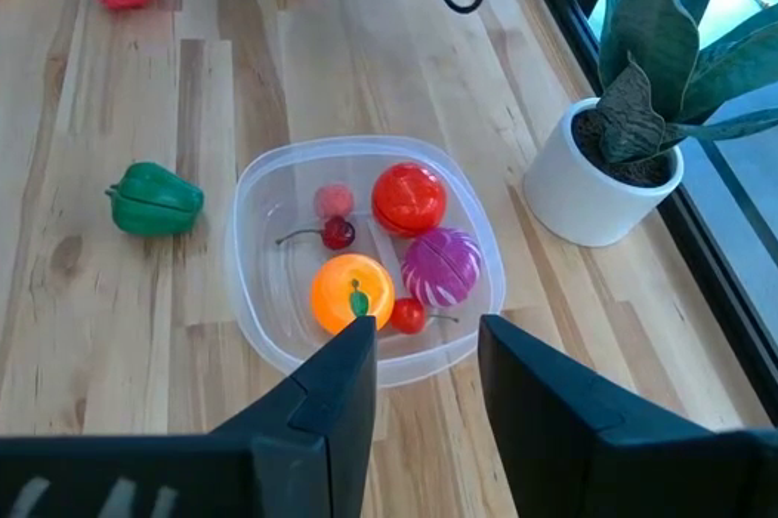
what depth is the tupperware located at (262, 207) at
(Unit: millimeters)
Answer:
358 mm
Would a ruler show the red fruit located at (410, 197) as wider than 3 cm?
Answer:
yes
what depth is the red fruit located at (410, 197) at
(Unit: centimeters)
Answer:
31.8 cm
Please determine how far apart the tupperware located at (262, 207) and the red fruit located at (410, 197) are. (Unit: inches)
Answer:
4.5 in
